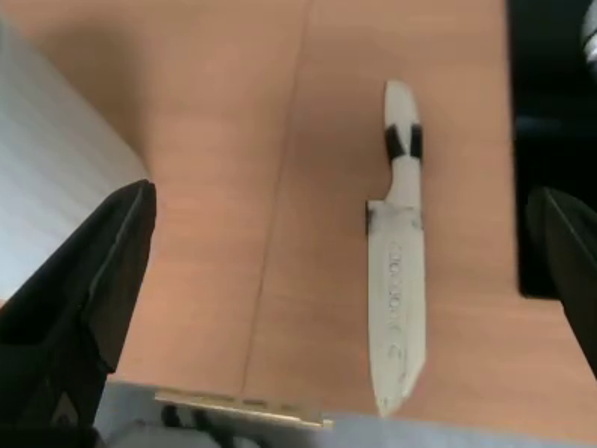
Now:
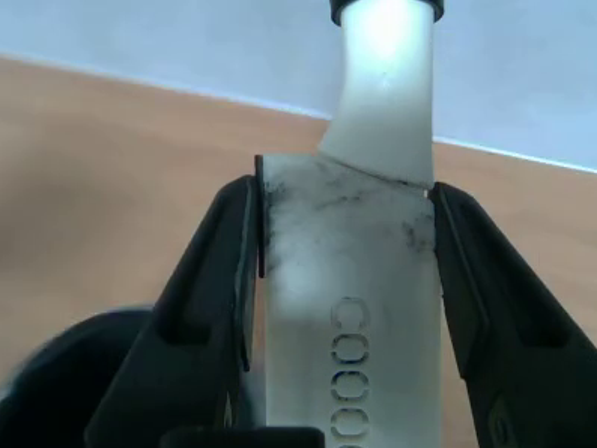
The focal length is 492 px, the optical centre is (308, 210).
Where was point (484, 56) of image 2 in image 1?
out of view
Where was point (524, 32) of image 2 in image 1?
out of view
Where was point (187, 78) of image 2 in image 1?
out of view
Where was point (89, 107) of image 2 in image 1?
out of view
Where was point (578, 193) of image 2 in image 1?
out of view
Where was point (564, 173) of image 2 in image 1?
out of view
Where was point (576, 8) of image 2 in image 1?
out of view
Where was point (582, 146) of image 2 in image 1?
out of view
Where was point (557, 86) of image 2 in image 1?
out of view
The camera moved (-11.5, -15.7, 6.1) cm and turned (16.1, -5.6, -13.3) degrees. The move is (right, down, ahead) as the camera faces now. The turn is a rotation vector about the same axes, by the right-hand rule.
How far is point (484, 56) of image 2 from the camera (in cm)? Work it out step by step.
Match in image 1: out of view, so can't triangulate
Depth ≈ 49.5 cm
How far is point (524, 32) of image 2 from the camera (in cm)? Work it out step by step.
Match in image 1: out of view, so can't triangulate
Depth ≈ 46.2 cm
